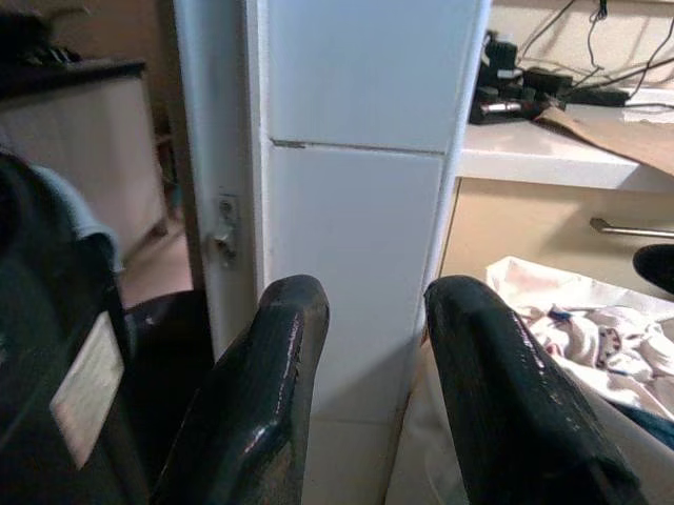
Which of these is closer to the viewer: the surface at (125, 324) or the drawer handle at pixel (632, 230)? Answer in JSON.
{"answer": "surface at (125, 324)"}
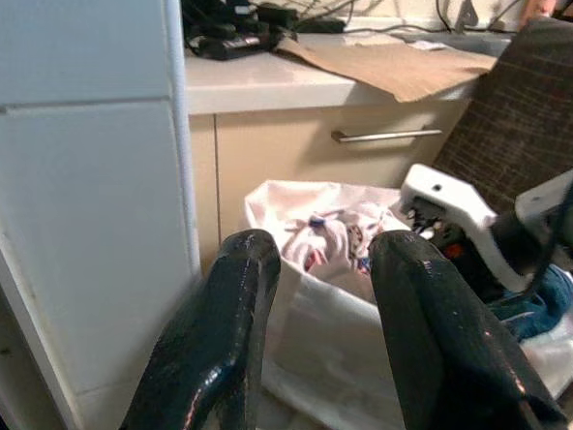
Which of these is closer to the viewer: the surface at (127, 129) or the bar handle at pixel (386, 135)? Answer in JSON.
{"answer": "surface at (127, 129)"}
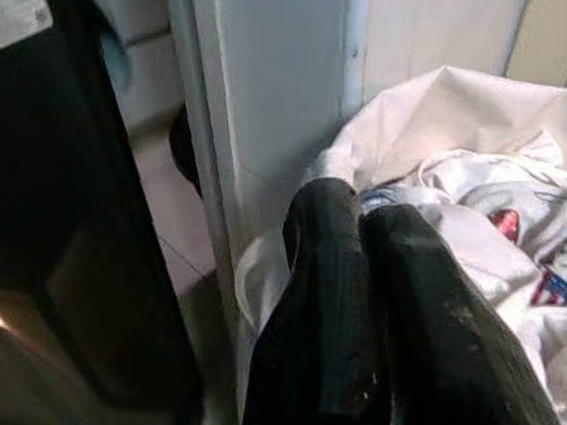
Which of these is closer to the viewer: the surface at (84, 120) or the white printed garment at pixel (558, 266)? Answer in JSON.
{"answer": "white printed garment at pixel (558, 266)"}
